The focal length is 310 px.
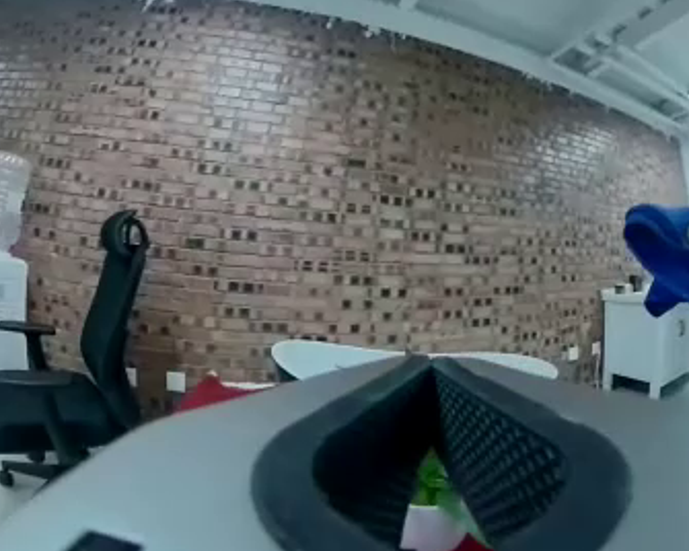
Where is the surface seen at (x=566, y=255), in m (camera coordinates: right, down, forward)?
(1.625, -0.075, 1.939)

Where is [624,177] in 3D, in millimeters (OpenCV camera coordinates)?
(2567, -796, 2033)

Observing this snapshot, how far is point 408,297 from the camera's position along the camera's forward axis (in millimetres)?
1767

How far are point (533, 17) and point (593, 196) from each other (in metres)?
1.650

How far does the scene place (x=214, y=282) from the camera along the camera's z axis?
1631 mm

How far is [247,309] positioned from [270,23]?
66.29 inches

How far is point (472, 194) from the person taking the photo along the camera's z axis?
1796 millimetres

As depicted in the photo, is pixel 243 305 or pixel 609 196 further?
pixel 609 196

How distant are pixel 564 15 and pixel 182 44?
2.865 m

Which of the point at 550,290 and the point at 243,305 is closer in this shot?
the point at 243,305

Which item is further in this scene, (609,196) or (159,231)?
(609,196)

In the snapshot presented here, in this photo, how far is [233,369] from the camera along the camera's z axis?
167.4 centimetres

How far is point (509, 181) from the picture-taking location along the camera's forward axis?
1832mm

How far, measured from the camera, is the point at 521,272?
1.875 meters

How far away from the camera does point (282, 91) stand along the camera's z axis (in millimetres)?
1611

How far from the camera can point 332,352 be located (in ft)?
5.291

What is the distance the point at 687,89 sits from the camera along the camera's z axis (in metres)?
1.748

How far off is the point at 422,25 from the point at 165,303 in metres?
2.371

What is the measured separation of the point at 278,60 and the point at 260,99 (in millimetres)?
283

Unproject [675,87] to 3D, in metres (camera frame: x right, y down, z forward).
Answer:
(3.170, -1.695, 1.536)

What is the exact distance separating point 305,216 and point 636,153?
324.6cm
